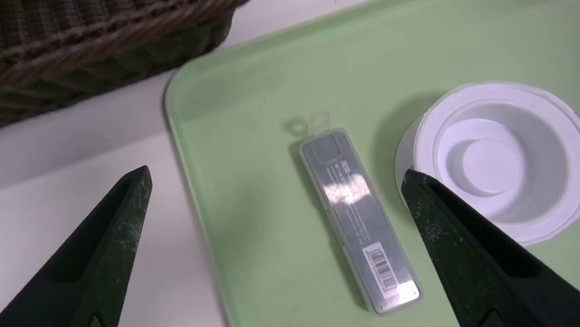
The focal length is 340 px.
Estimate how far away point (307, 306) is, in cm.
23.1
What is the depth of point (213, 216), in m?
0.25
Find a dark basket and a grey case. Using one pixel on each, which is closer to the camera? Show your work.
Dark basket: at (19, 55), depth ≈ 16.9 cm
Grey case: at (359, 217), depth ≈ 22.4 cm
Depths: 16.9 < 22.4
Closer to the camera: dark basket
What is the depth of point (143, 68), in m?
0.25
